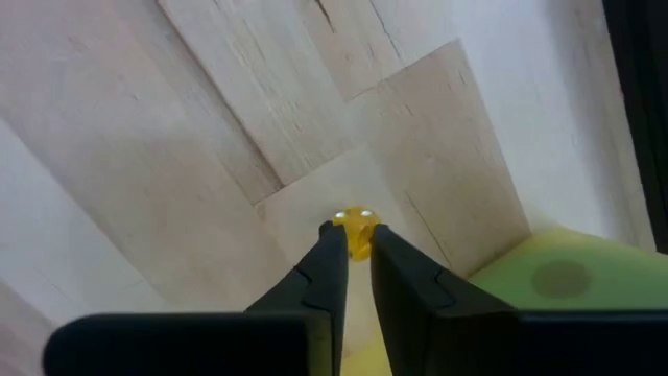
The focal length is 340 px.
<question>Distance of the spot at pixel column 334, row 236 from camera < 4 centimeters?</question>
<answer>No.</answer>
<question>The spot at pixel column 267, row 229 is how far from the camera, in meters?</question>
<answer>0.117 meters.</answer>
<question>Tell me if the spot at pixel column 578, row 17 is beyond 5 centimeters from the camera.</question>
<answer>Yes.</answer>
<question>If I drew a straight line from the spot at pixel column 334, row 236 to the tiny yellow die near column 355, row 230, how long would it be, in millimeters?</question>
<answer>26 millimeters.</answer>
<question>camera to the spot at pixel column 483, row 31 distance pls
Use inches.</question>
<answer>4.4 inches.</answer>
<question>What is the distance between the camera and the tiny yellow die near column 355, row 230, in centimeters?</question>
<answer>12.0 centimeters.</answer>
